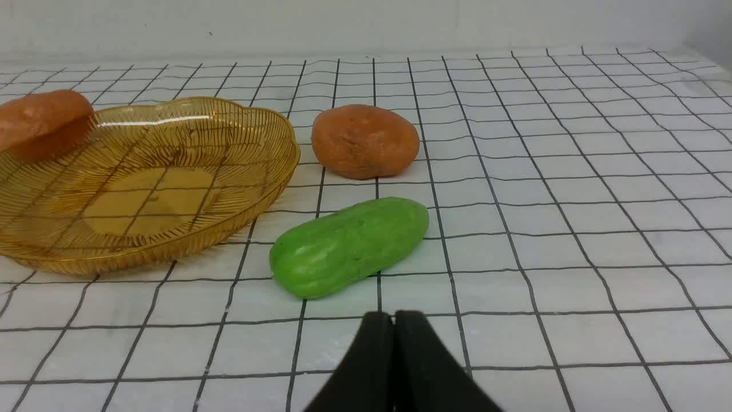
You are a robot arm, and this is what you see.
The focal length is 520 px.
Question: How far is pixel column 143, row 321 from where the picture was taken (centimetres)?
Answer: 32.9

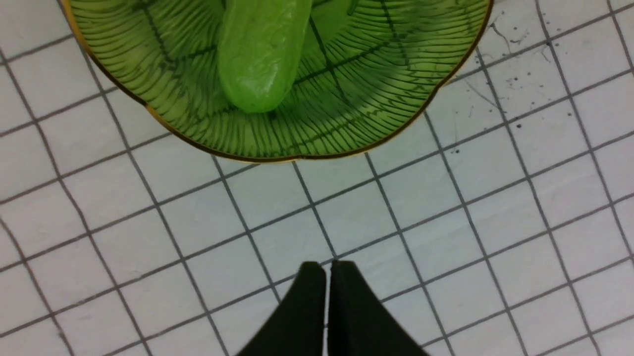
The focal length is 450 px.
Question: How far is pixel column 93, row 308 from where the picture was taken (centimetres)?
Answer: 29.9

